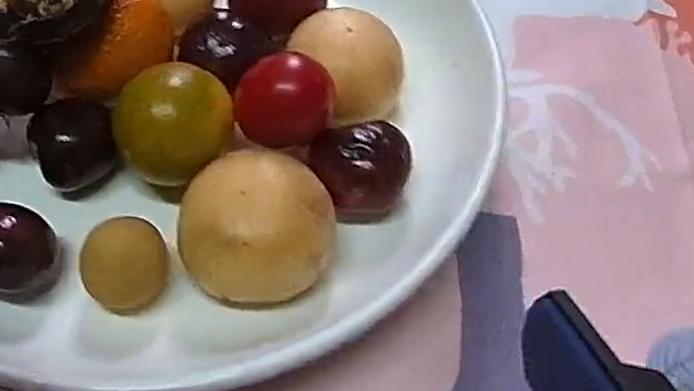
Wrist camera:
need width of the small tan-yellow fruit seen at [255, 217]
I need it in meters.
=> approx. 0.044 m
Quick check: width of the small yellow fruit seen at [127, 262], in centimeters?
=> approx. 2.7 cm
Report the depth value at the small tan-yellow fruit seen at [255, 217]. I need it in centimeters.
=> approx. 18.0 cm
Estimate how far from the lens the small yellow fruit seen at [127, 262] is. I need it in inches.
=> approx. 7.3 in
